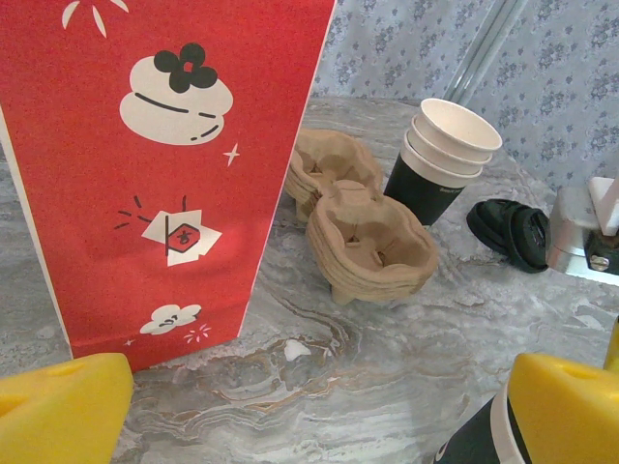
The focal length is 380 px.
Checking the surface at [191, 59] against the surface at [423, 298], the farther from the camera turns out to be the surface at [423, 298].
Between the surface at [172, 142] and the surface at [456, 423], the one that lies farther from the camera is the surface at [456, 423].
The depth of the surface at [321, 192] is 353 millimeters.
The depth of the surface at [452, 392] is 321 millimeters.
The distance from the camera to the surface at [490, 142] is 368 millimeters.
